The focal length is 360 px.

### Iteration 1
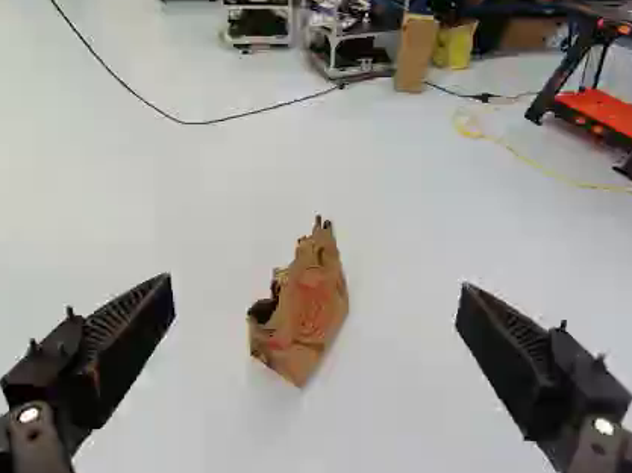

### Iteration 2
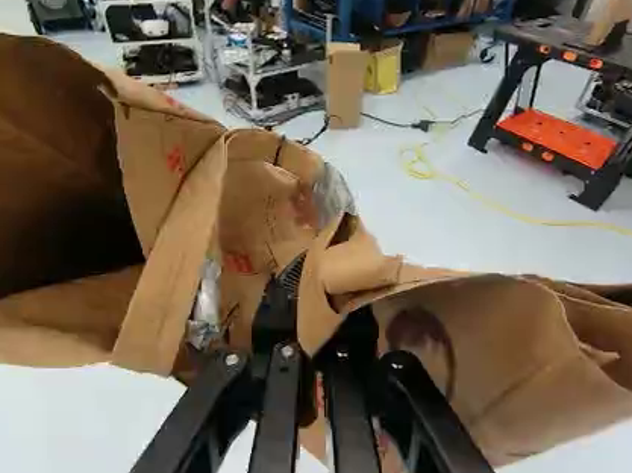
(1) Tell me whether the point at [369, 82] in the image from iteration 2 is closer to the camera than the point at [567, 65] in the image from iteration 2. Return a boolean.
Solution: true
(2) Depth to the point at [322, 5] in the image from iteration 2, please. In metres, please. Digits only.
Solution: 2.24
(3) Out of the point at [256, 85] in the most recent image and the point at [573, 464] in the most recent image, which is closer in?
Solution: point at [573, 464] in the most recent image
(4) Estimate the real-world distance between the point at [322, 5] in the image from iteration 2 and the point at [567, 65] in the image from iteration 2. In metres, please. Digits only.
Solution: 2.30
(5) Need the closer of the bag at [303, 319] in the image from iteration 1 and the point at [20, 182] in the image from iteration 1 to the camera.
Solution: bag at [303, 319] in the image from iteration 1
